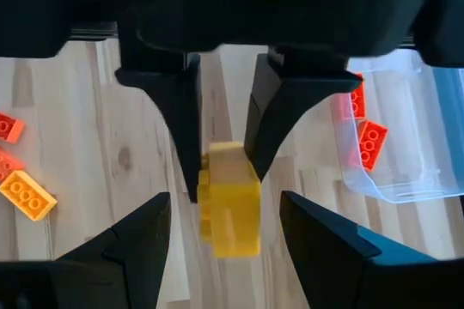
Do I correct left or right to get aligned with the block @ (20,188)? Answer: left
Work out how far the block @ (20,188) is from the camera's viewpoint. Answer: 36.2 cm
